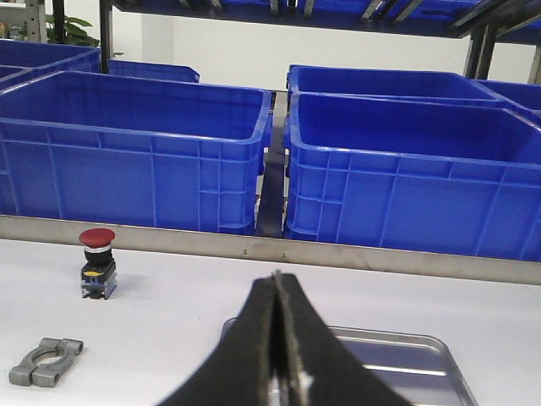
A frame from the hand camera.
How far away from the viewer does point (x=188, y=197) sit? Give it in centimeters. 58.8 cm
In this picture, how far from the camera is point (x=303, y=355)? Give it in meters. 0.075 m
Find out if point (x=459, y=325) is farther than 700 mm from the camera no
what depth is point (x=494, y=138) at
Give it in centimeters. 80.4 cm
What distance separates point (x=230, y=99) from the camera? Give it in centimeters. 82.2 cm
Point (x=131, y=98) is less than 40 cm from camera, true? no
